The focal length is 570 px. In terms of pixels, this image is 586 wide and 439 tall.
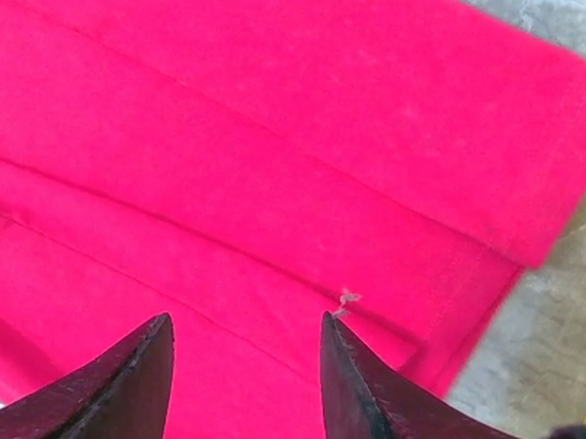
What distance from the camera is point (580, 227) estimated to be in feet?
0.723

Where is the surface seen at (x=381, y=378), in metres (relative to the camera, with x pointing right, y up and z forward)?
(0.016, -0.028, 0.099)

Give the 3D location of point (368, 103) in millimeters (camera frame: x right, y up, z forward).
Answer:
(29, 44, 224)

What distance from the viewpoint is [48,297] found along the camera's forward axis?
26.3cm

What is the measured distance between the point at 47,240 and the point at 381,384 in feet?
0.688

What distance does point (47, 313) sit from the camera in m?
0.265

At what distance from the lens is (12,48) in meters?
0.252

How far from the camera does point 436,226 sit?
229mm

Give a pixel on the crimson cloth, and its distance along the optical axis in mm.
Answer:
(224,131), 239 mm

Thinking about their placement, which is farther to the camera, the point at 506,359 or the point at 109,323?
the point at 109,323

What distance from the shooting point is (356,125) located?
227 millimetres

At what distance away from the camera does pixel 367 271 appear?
236 mm

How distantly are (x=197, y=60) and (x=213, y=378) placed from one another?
0.138 meters

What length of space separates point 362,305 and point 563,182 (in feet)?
0.290

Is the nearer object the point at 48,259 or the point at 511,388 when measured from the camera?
the point at 511,388

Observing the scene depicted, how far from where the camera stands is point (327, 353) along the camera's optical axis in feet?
0.428

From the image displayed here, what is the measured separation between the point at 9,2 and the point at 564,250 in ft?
0.830
